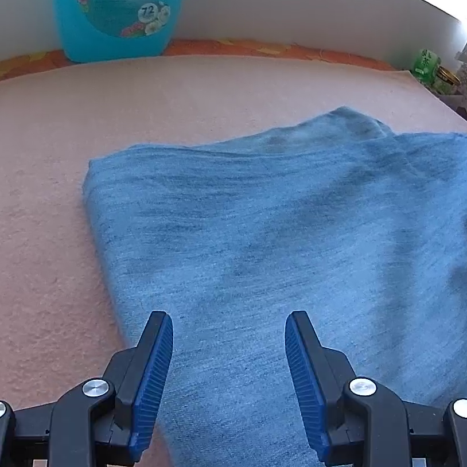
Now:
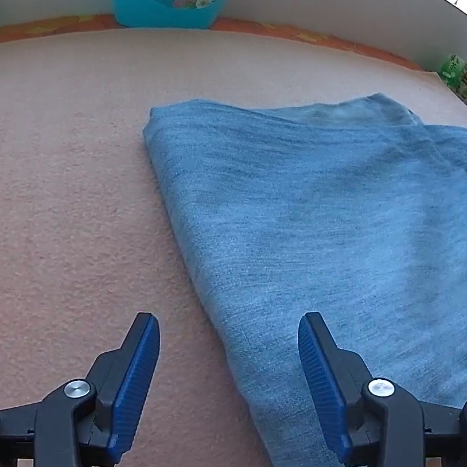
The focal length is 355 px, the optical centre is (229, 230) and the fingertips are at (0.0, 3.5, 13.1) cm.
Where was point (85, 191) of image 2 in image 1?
[25, 261]
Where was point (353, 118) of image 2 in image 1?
[315, 138]
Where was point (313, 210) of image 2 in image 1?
[264, 258]
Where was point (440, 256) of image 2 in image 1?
[410, 290]
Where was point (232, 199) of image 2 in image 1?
[168, 263]
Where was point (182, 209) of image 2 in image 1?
[114, 281]
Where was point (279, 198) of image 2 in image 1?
[224, 250]
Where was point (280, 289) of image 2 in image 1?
[218, 365]
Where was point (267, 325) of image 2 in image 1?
[200, 410]
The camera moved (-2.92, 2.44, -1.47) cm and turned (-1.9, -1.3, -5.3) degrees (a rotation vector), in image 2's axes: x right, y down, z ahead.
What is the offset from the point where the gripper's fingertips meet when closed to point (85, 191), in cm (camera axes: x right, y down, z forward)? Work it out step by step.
Same point in image 1: (25, 261)
Lens distortion: too large to triangulate
Depth by eye ~ 19.9 cm
Right of the camera ~ -8.6 cm
Down from the camera ~ -2.3 cm
Offset = (right, down, depth) - fingertips = (-8.6, -2.3, 19.9) - (0.0, 3.5, 13.1) = (-8.6, -5.8, 6.8) cm
Would closing now pinch that exact spot? no
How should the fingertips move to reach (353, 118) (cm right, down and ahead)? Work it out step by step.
Same point in image 1: (315, 138)
Lens distortion: too large to triangulate
Depth by eye ~ 32.0 cm
Right of the camera ~ 12.1 cm
Down from the camera ~ -11.0 cm
Offset = (right, down, depth) - fingertips = (12.1, -11.0, 32.0) - (0.0, 3.5, 13.1) = (12.1, -14.5, 18.9) cm
Would closing now pinch that exact spot? no
